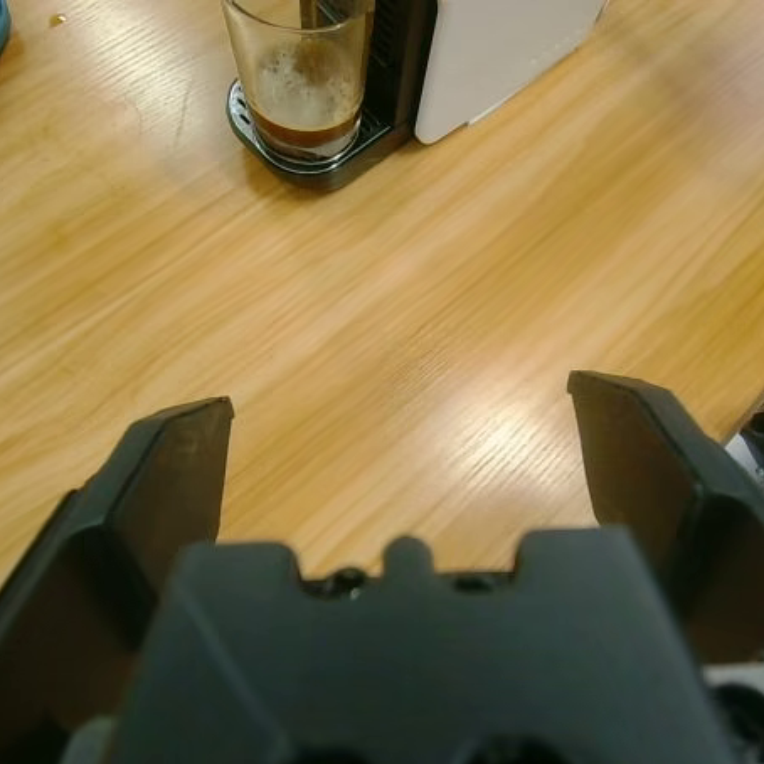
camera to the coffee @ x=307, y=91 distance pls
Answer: 24.9 cm or so.
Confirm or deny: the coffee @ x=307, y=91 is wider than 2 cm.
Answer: Yes
